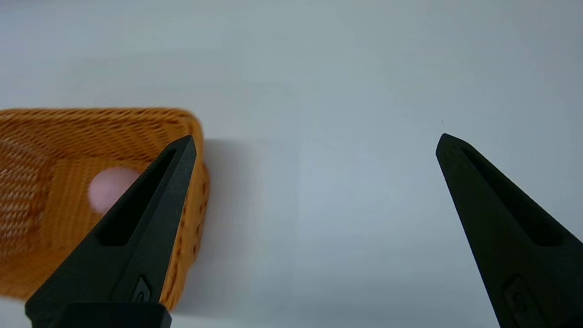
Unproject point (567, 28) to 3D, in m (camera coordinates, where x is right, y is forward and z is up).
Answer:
(0.283, 0.334, 0.139)

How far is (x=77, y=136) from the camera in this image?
36.9 centimetres

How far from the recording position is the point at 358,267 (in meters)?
0.322

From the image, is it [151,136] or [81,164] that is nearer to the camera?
[151,136]

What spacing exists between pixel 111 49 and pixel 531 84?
1.737ft

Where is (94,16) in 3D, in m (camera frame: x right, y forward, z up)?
(-0.304, 0.486, 0.228)

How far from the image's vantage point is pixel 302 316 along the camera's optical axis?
1.056 feet

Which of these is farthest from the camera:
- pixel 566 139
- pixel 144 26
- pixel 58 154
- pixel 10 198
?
pixel 144 26

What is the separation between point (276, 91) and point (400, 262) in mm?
232

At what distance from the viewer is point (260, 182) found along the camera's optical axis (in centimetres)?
36.5

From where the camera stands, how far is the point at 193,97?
411 millimetres

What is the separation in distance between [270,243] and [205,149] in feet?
0.453

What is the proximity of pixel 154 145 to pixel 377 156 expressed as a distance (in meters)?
0.245

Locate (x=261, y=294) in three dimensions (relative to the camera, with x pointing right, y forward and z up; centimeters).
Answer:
(-3.1, 33.5, -13.5)

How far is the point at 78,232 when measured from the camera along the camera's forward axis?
392 millimetres

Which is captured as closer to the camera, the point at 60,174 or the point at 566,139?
the point at 566,139

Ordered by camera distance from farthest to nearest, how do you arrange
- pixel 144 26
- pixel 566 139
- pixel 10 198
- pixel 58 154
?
pixel 144 26 > pixel 58 154 > pixel 10 198 > pixel 566 139

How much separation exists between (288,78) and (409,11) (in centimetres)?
16.0

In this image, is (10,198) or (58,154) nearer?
(10,198)

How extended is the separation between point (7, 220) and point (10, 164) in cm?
6.7

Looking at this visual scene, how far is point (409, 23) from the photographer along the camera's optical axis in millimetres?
372

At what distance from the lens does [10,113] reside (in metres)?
0.358

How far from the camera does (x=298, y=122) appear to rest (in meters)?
0.372
